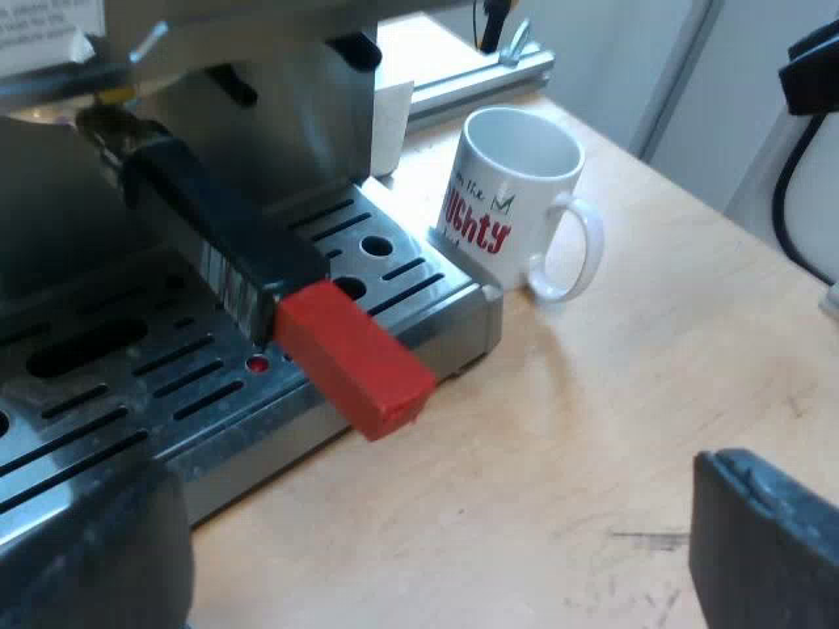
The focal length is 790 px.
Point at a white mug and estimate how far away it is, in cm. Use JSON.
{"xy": [522, 153], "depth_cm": 55.2}
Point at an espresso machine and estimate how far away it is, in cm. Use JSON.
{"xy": [140, 353], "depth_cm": 37.2}
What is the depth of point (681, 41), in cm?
136.5
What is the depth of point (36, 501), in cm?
31.1
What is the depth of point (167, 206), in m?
0.235
